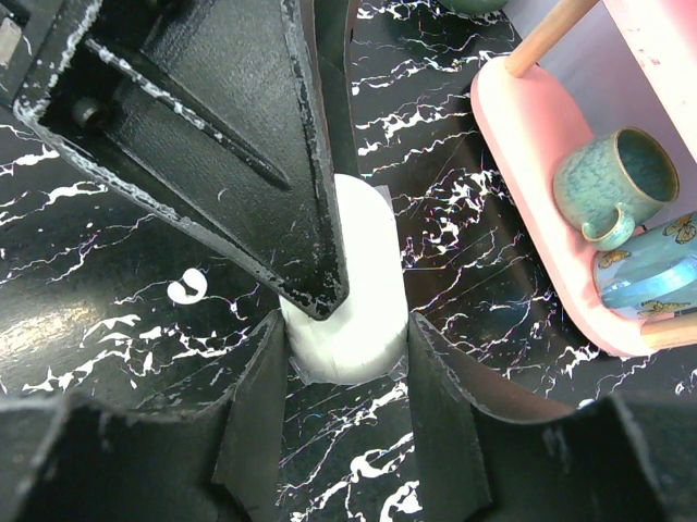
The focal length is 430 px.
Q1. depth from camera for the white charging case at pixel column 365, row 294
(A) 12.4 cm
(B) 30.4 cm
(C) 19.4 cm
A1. A

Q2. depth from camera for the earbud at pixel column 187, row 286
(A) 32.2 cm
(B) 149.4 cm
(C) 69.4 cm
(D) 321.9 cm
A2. A

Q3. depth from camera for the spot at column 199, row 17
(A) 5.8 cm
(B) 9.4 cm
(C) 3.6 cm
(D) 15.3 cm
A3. B

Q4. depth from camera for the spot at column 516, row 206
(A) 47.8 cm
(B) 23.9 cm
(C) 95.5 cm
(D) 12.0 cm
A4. A

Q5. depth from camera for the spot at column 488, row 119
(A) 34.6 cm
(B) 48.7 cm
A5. B

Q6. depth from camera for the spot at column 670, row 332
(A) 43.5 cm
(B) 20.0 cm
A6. A

